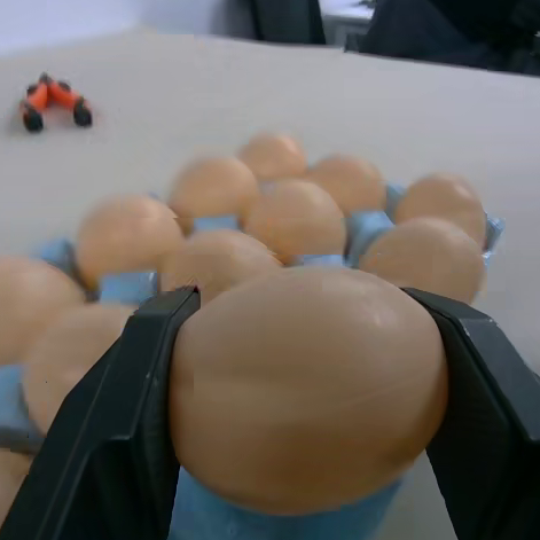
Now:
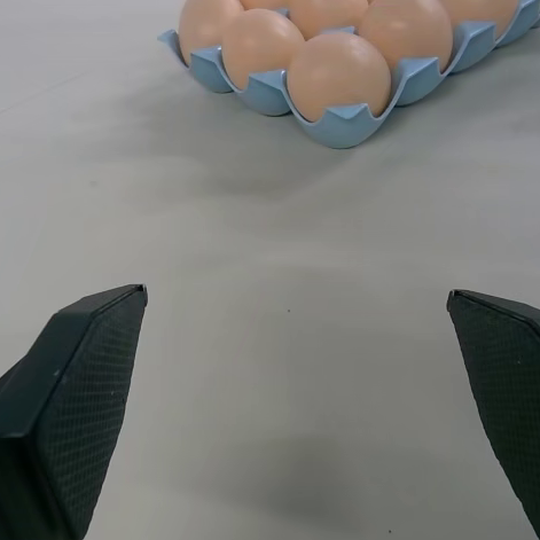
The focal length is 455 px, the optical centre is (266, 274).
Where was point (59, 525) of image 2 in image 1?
on the gripper
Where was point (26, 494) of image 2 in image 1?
on the gripper
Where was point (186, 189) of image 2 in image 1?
out of view
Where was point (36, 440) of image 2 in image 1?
on the gripper
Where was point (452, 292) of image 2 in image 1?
on the gripper
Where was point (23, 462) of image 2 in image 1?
on the gripper
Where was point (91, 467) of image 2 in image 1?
on the gripper
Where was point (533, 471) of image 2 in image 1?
on the gripper
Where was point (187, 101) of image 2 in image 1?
out of view
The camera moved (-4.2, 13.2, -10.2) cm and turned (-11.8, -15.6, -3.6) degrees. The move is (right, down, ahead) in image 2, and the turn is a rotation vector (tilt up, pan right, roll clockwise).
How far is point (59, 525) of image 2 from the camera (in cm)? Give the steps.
In image 1: it moves with the camera, so can't triangulate
Depth: about 6.4 cm
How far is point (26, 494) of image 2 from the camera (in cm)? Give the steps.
In image 1: it moves with the camera, so can't triangulate
Depth: about 5.9 cm
